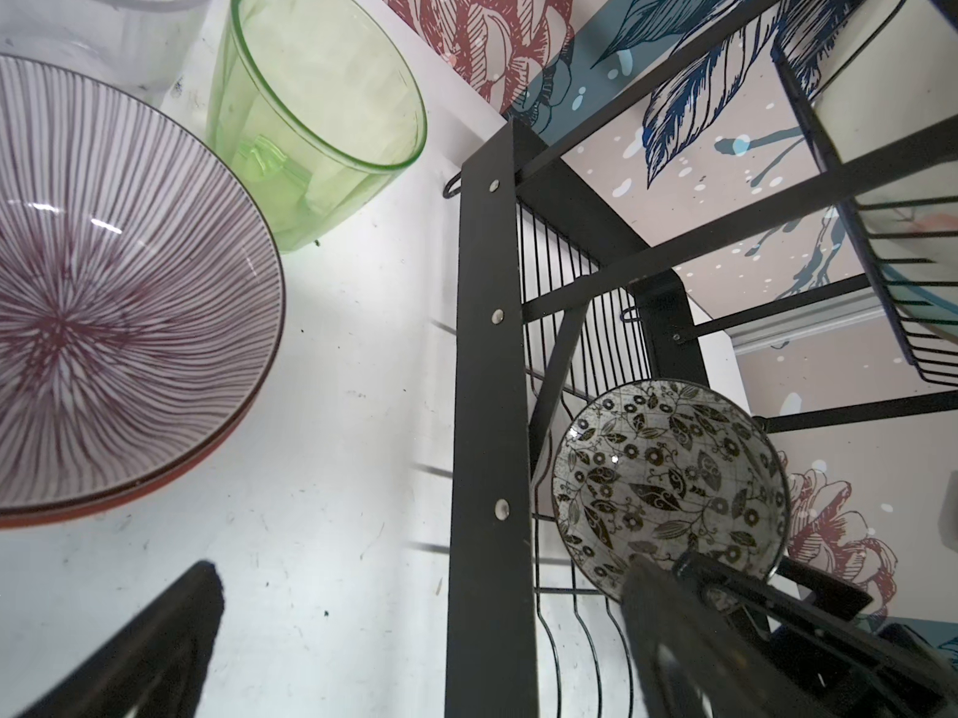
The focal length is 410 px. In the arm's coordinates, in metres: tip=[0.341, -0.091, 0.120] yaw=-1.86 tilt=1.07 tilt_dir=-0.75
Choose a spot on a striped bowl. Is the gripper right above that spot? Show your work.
Striped bowl: pixel (24, 287)
Spot straight below the gripper: (250, 570)
Error right in the picture ≈ -0.093 m
Error up in the picture ≈ 0.078 m
Picture right, in the arm's axes = (cos(yaw), sin(yaw)) = (cos(-1.86), sin(-1.86)) = (-0.285, -0.958)
Picture up, in the arm's axes = (-sin(yaw), cos(yaw)) = (0.958, -0.285)
Move = error right × picture right + error up × picture up = -0.093 × (-0.285, -0.958) + 0.078 × (0.958, -0.285) = (0.101, 0.067) m
Goal = tip + move = (0.341, -0.091) + (0.101, 0.067) = (0.442, -0.024) m
Length of the move = √(0.101² + 0.067²) = 0.121 m
Lined up (within 0.02 m)? 0.121 ≥ 0.02, so no
